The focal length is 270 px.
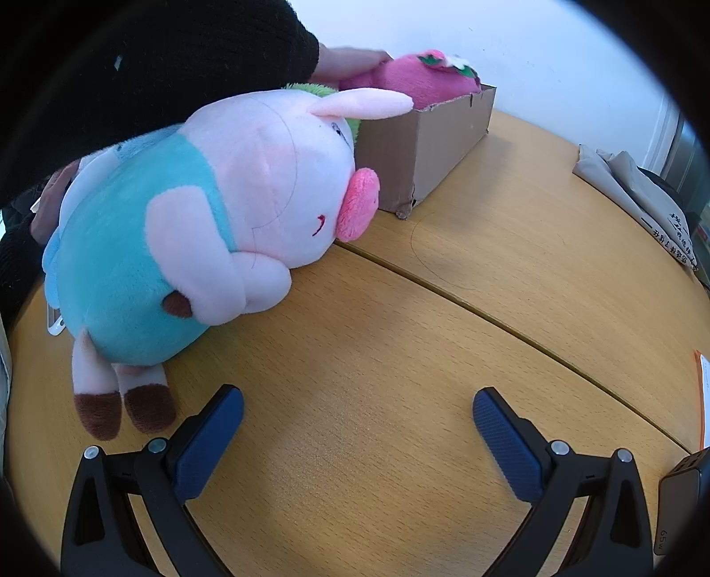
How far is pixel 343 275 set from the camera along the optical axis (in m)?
0.157

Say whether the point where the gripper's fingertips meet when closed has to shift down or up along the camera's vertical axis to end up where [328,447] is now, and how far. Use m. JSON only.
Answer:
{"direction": "down", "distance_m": 0.021}

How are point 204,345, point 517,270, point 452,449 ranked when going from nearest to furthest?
point 452,449, point 204,345, point 517,270

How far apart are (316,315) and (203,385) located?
0.226 ft

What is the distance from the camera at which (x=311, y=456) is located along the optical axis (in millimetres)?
99

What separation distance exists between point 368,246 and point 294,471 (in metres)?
0.135

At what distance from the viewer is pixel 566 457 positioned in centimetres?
5.4

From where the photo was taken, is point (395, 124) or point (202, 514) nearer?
point (202, 514)

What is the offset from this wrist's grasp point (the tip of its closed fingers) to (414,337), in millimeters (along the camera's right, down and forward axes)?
(27, -22, 4)

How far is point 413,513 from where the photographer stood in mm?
84

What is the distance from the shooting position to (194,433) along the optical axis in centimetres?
6.9

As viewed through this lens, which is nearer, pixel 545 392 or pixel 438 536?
pixel 438 536

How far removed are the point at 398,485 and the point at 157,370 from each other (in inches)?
4.63

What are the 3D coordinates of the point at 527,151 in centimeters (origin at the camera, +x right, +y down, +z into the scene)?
(27.9, -25.7, 33.0)

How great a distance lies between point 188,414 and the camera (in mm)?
106

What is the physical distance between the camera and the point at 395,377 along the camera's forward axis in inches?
4.74

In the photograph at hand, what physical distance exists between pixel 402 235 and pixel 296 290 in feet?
0.264

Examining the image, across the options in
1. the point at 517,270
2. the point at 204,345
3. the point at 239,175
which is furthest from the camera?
the point at 517,270

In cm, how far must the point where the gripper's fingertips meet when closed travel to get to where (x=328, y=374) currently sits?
1.8

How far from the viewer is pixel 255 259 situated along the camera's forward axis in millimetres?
88

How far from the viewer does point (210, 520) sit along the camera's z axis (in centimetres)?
7.7

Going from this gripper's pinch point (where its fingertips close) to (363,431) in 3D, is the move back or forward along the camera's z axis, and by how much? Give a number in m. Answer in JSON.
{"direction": "back", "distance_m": 0.024}

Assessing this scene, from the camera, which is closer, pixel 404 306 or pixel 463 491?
pixel 463 491

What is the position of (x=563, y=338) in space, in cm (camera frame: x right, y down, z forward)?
(12.4, 1.9, 13.0)

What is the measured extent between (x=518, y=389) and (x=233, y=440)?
0.136 metres

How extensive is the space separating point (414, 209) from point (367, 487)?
0.187 metres

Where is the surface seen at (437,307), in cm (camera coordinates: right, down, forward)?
(4.3, 0.0, 14.4)
